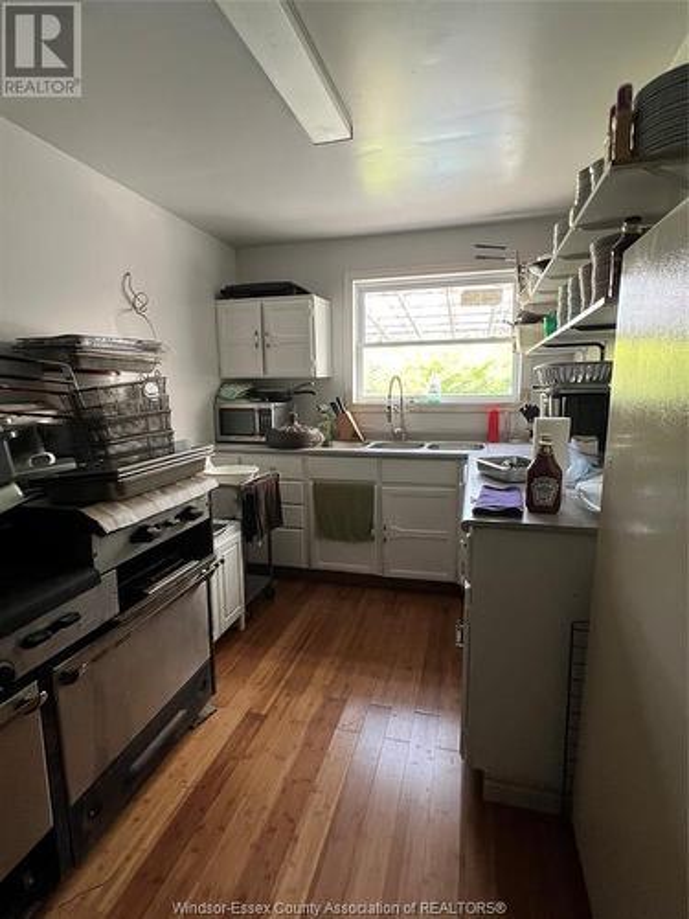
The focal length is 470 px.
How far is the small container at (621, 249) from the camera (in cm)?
133.6
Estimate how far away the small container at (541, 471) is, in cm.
154.2
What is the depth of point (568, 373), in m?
2.090
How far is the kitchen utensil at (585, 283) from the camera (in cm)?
164.0
